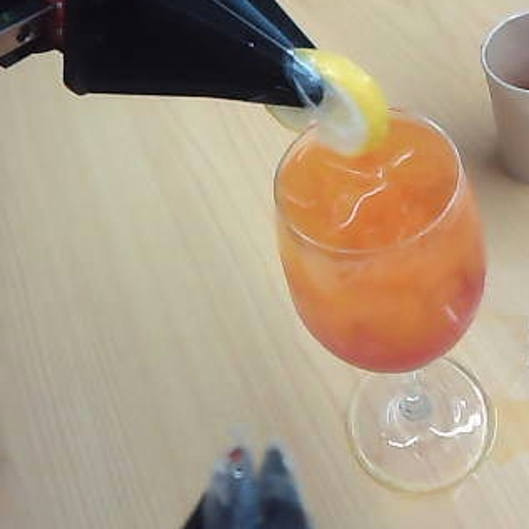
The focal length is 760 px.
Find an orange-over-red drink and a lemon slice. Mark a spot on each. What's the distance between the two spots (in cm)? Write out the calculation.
Orange-over-red drink: pixel (381, 242), depth ≈ 24.0 cm
Lemon slice: pixel (347, 117), depth ≈ 25.0 cm
Gap across the image ≈ 4.2 cm
Depth gap = 25.0 − 24.0 = 1.0 cm
Total distance = √(gap across the image² + depth gap²) = √(4.2² + 1.0²) = 4.3 cm
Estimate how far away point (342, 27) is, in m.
0.633
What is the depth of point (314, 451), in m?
0.401
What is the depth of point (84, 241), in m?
0.526
